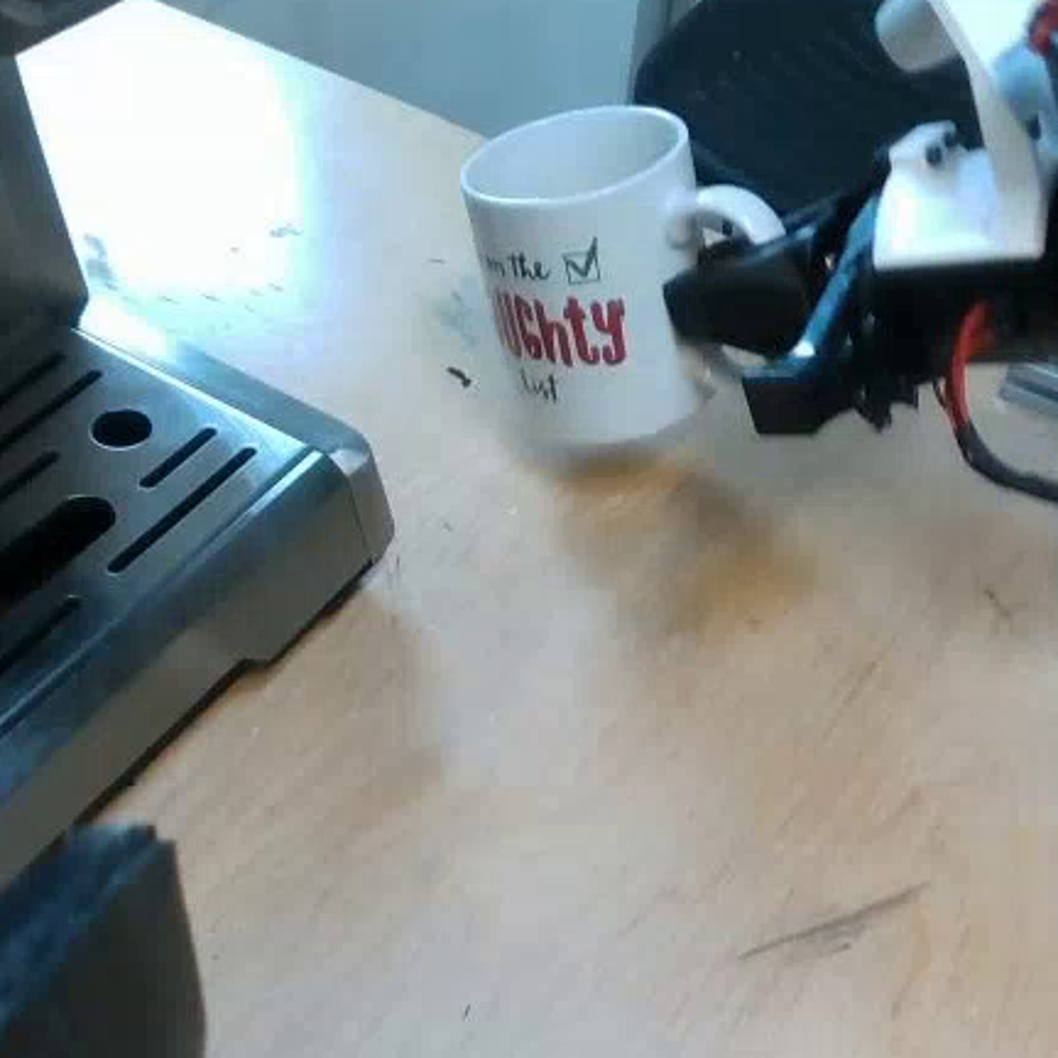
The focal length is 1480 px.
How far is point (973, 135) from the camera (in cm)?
42.8
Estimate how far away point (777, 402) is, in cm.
42.6
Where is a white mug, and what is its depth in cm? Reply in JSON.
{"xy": [586, 270], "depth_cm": 48.8}
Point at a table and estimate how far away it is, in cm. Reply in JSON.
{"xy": [650, 775], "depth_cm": 48.0}
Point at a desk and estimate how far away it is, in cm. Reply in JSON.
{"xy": [723, 748], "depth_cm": 49.0}
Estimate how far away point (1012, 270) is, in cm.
41.0
